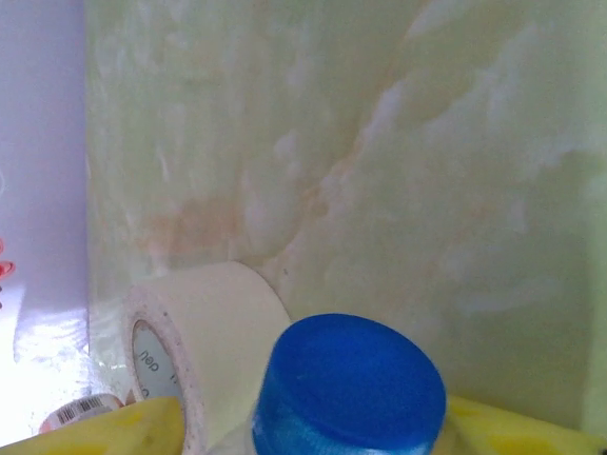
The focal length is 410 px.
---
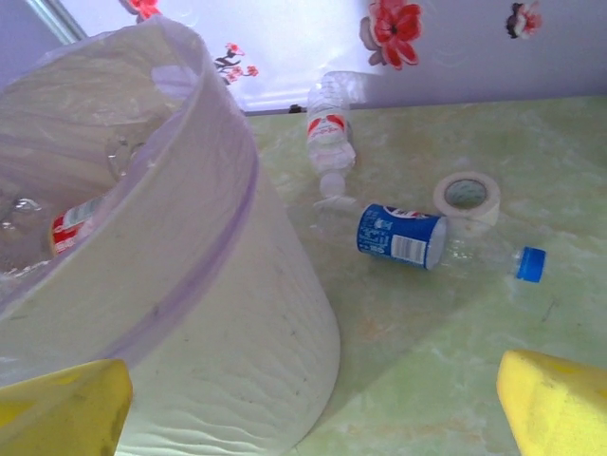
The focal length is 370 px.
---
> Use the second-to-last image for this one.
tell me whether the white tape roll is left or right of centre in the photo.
left
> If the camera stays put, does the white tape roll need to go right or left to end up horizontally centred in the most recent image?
left
